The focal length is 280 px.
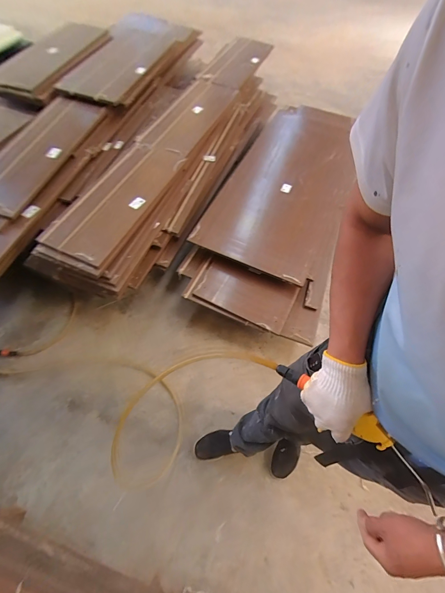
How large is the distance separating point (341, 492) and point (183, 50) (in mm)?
2783

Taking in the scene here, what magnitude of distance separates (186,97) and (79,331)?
1.304m

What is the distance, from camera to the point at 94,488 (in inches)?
39.97

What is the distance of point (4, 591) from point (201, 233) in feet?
3.748

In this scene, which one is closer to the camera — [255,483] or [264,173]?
[255,483]

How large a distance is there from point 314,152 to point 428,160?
1.564m

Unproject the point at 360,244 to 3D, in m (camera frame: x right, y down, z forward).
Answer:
(0.202, -0.077, 0.414)

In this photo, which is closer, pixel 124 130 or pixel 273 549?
pixel 273 549

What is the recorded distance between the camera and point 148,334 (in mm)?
1315

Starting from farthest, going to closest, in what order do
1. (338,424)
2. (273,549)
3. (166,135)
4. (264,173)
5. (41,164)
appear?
(264,173) → (166,135) → (41,164) → (273,549) → (338,424)

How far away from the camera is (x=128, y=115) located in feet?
4.789

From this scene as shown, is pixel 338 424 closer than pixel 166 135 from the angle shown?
Yes

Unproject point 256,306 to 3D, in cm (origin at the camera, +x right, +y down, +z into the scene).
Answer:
(14.0, 4.0, 117.6)

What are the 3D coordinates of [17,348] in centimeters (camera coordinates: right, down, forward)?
(-88.0, 22.5, 121.8)

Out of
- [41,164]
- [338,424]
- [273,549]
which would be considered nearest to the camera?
[338,424]

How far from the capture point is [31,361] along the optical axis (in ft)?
3.970

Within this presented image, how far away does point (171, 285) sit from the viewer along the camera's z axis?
1.394 m

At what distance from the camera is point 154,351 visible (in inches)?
50.62

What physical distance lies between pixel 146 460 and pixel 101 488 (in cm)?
17.6

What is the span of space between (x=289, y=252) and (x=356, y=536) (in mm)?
1073

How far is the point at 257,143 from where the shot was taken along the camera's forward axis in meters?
1.767

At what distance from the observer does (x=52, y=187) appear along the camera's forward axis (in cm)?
117.3

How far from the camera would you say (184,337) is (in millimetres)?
1315
